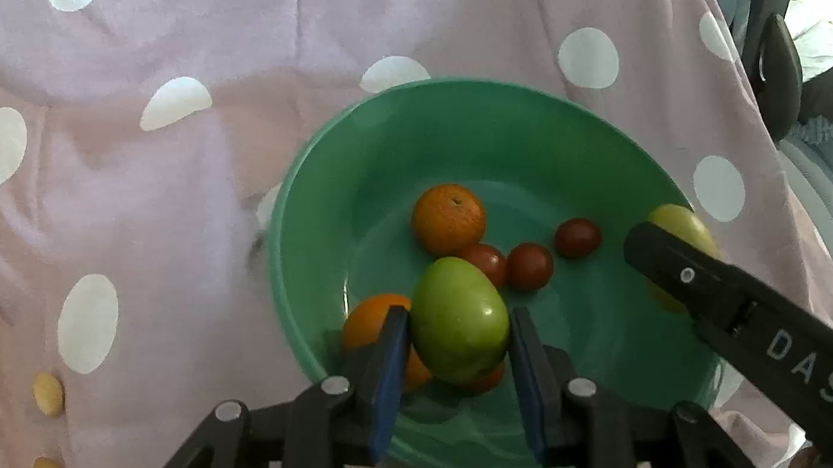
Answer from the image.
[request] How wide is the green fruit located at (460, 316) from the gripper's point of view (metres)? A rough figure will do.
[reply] approx. 0.03 metres
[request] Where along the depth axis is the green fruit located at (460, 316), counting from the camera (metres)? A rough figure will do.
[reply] approx. 0.11 metres
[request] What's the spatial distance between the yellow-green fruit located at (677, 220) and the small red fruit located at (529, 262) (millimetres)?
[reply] approx. 90 millimetres
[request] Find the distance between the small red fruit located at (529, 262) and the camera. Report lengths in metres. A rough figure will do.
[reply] approx. 0.20 metres
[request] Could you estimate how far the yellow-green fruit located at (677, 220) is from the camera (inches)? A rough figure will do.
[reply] approx. 5 inches
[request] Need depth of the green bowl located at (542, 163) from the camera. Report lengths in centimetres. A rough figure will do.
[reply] approx. 23 centimetres
